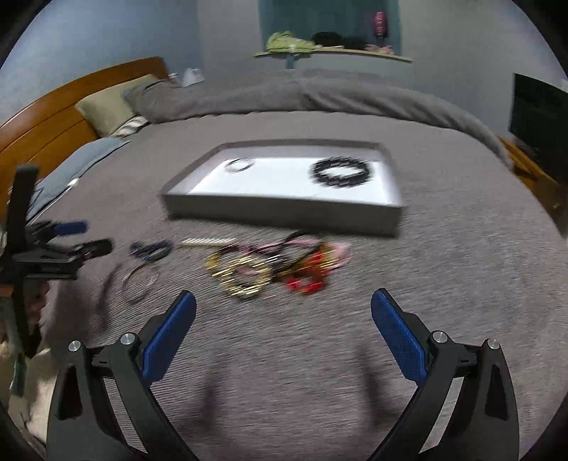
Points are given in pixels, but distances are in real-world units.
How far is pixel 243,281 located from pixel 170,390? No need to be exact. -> 11 centimetres
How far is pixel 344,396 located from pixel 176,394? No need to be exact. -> 12 centimetres
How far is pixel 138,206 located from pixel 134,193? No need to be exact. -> 7 centimetres
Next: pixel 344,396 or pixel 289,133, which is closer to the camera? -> pixel 344,396
